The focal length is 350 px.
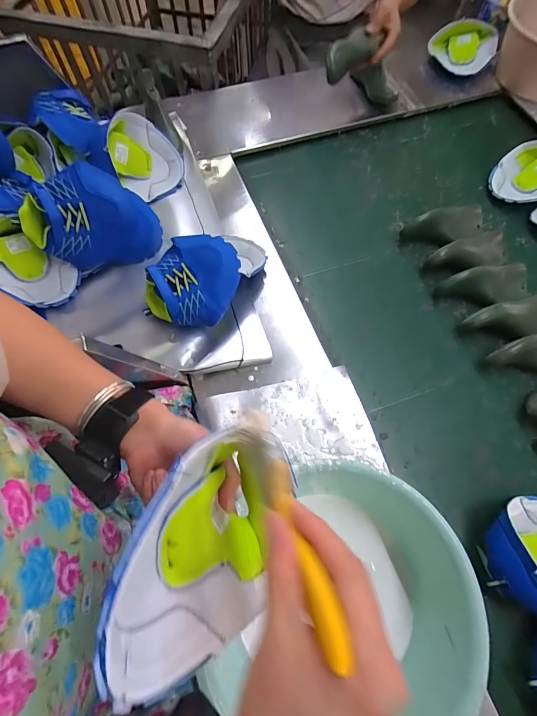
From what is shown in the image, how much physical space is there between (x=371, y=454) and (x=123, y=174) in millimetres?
732

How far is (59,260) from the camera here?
0.627m

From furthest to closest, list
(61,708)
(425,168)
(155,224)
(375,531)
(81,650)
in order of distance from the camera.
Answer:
(425,168) > (155,224) > (375,531) > (81,650) > (61,708)

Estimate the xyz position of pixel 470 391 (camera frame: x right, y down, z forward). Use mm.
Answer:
(367, 61, 624)

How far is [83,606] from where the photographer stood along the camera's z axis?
213mm

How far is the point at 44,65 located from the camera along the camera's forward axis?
0.683 m

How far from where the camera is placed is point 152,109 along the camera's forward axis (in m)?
0.797

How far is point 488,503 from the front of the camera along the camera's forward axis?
543 millimetres

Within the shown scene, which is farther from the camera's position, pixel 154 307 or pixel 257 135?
pixel 257 135

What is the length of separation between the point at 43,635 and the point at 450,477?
57.7cm

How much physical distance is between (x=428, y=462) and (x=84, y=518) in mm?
529

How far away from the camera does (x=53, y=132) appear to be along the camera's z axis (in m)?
0.687

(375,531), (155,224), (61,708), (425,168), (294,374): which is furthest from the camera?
(425,168)

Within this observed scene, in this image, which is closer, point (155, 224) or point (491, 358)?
point (491, 358)

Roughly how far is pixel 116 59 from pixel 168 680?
5.663 feet

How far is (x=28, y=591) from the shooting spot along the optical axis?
179mm

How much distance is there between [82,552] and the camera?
22.4 cm

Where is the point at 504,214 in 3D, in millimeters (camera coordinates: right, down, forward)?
(543, -328, 800)

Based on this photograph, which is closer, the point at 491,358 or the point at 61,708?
the point at 61,708

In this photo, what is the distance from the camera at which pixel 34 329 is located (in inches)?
12.46

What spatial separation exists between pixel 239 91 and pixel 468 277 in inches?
28.79

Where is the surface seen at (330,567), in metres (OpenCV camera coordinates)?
(0.032, 0.107, 0.172)

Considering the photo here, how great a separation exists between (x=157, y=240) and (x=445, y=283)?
1.864 ft
